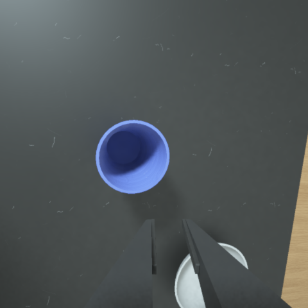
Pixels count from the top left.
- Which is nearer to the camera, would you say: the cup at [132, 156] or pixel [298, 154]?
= cup at [132, 156]
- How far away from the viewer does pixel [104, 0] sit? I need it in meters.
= 0.309
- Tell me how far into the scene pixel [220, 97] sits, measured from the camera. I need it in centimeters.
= 36.8
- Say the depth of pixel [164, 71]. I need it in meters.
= 0.341
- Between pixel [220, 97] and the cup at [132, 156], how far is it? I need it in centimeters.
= 17.1
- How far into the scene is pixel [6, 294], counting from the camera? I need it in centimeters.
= 33.0
